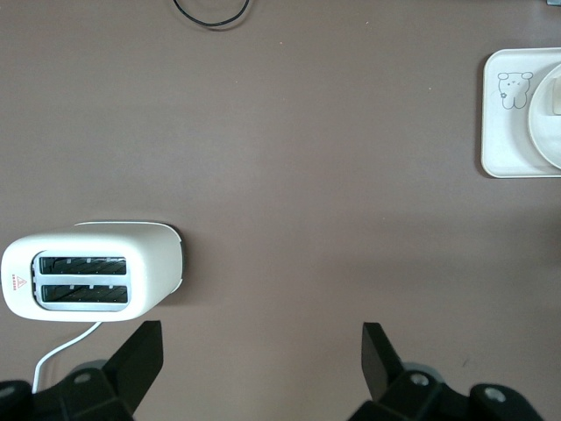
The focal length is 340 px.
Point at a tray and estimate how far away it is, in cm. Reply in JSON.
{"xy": [499, 132], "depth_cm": 60.0}
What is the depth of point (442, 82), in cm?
60.0
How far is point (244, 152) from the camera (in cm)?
62.0
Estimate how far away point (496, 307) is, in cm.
62.8
